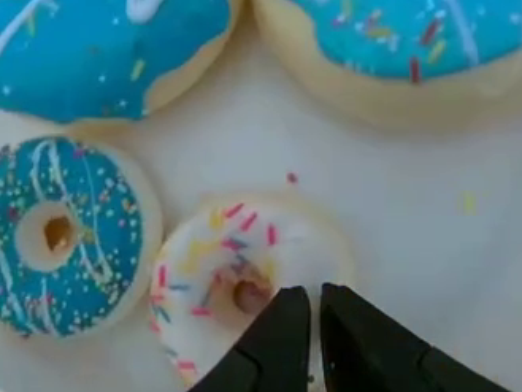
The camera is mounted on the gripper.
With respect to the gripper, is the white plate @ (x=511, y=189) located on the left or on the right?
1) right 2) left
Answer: 1
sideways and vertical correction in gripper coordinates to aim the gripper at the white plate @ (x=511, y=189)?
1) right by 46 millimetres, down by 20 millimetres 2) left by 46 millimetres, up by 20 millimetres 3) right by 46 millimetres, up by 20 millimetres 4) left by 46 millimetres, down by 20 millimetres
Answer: 3
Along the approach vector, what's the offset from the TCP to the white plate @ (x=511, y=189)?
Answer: 12 millimetres
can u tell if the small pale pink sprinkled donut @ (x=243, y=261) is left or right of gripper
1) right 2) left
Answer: 2
